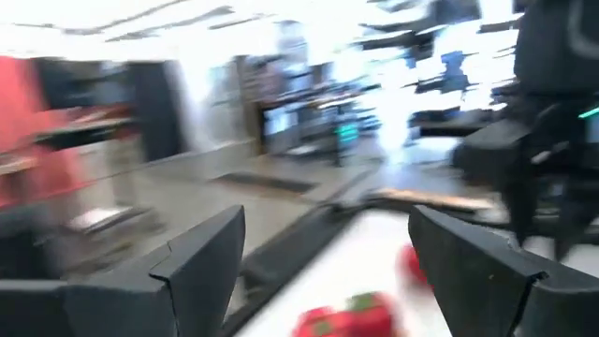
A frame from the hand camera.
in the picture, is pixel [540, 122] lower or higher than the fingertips higher
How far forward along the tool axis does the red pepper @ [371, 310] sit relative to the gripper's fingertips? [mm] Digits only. 201
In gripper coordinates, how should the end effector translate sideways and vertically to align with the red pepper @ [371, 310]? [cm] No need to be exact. 8 right, 24 down
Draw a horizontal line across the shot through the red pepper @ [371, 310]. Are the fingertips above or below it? above
